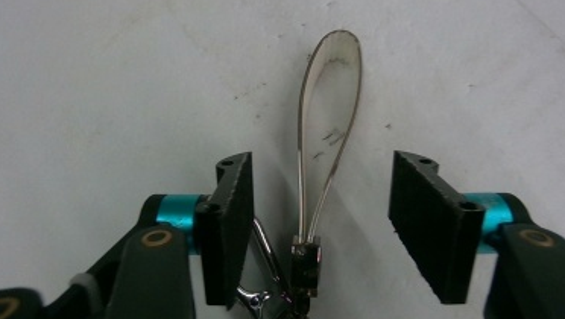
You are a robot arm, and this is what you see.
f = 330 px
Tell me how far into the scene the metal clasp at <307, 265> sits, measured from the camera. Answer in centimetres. 9.7 centimetres.
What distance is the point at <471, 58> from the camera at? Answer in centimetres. 12.5 centimetres.
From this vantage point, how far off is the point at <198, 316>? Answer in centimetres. 10.3 centimetres.
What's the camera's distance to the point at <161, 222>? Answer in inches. 2.9 inches.
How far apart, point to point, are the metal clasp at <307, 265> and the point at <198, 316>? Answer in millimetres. 39 millimetres.
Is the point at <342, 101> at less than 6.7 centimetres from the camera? No.
